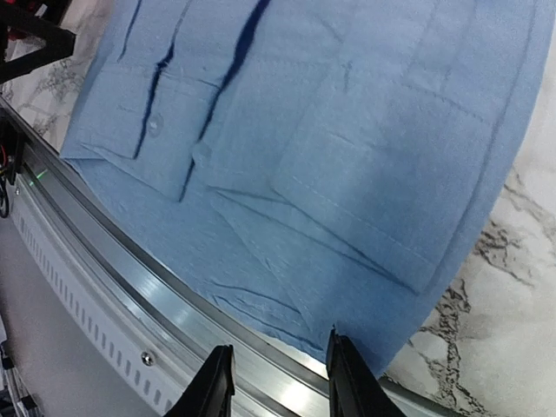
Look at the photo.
### In this picture, how far from the camera is the spot at pixel x=465, y=392? A rough figure will do.
9 centimeters

### The spot at pixel x=470, y=152 — depth? A rough figure will do.
8 centimeters

### Check if the spot at pixel x=192, y=62 is closer to camera than the spot at pixel x=520, y=271.
no

### how far between the spot at pixel x=192, y=62 and the spot at pixel x=520, y=271
A rough figure will do.
17 centimeters

### What's the camera's distance to the spot at pixel x=266, y=76? A rough figure will do.
12 centimeters

### Please estimate how far the spot at pixel x=465, y=392 lies from the spot at pixel x=37, y=336. A rough figure will do.
43 centimeters

### In this picture, how far from the camera is the spot at pixel x=37, y=336? A rough figure will do.
28 centimeters

